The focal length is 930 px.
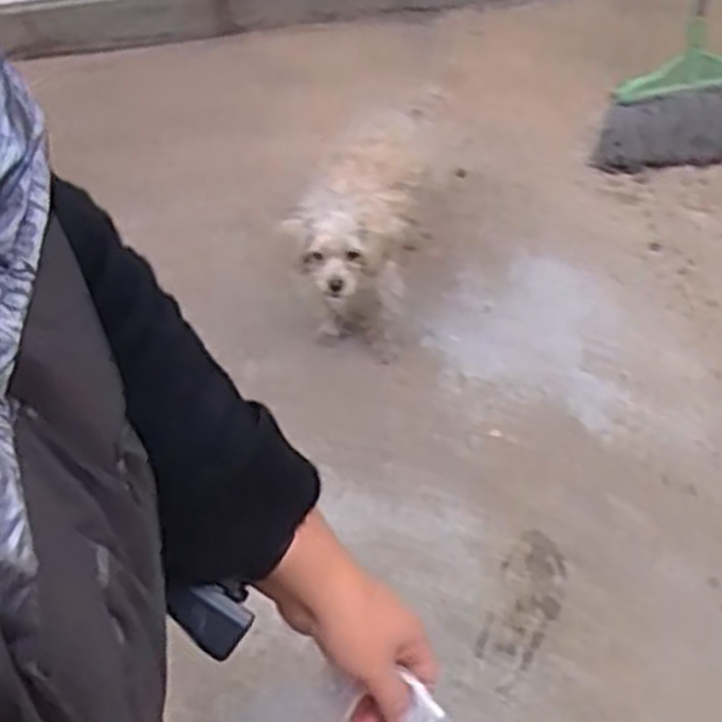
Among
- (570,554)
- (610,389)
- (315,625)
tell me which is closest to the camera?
(315,625)

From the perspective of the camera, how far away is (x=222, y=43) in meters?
1.919

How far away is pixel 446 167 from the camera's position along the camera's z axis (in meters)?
1.766

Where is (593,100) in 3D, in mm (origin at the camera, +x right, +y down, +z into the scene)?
(458, -513, 1805)

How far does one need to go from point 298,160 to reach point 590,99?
590 millimetres

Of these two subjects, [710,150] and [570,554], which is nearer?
[570,554]

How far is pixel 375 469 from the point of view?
148.1cm

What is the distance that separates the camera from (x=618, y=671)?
4.438 feet

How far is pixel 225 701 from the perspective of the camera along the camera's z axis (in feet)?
4.394

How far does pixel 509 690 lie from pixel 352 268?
64.2 centimetres

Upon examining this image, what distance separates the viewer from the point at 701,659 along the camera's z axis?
1352mm

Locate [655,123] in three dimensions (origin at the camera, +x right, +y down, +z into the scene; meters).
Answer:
(0.564, -0.456, 1.755)

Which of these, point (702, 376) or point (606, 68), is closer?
point (702, 376)

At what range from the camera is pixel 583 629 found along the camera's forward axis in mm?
1375

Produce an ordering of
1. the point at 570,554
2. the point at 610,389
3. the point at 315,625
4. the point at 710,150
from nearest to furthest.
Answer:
the point at 315,625 < the point at 570,554 < the point at 610,389 < the point at 710,150

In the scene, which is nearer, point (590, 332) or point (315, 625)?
point (315, 625)

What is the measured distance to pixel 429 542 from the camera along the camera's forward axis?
1.429 metres

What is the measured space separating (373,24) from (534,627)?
118.6 centimetres

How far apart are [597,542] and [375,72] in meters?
0.974

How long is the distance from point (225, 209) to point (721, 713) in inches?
45.88

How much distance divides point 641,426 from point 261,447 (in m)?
1.133

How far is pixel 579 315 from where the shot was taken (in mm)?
1633

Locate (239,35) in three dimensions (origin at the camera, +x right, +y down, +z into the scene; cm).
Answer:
(-25.6, -68.2, 193.4)
